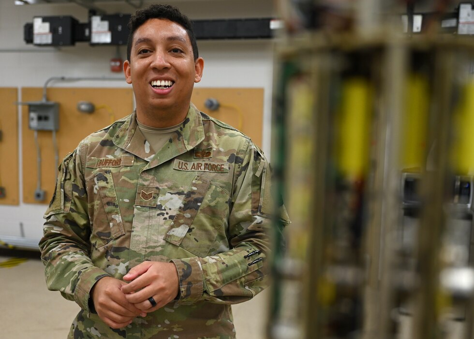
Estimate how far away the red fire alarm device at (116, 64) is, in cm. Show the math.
Edge pixels: (116, 57), (116, 73)
Real size ≈ 15.7 cm
Size in the image = 73 - 57 = 16 px
Focal length ≈ 400 px
Depth = focal length × real size / size in the image = 400 × 15.7 / 16 = 392.5 cm
